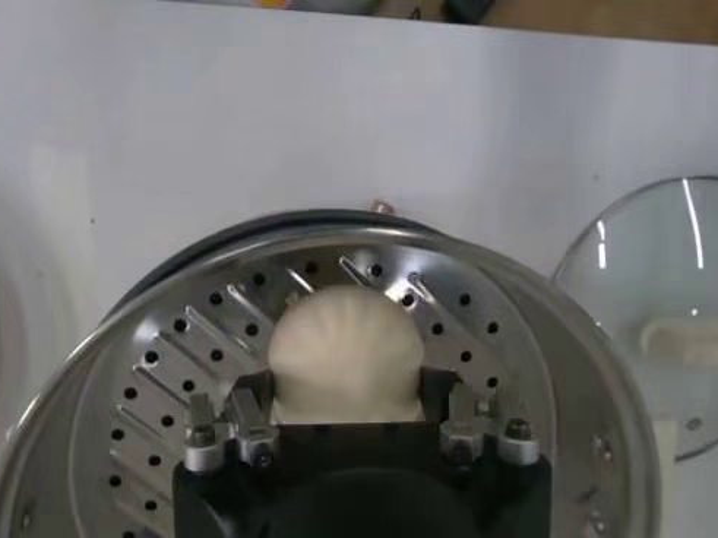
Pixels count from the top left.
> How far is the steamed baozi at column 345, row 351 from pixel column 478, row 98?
approximately 278 millimeters
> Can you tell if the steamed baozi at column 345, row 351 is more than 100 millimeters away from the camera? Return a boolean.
true
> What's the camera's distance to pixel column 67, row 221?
approximately 360 millimeters
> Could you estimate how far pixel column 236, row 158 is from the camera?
approximately 377 millimeters
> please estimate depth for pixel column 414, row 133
approximately 400 millimeters
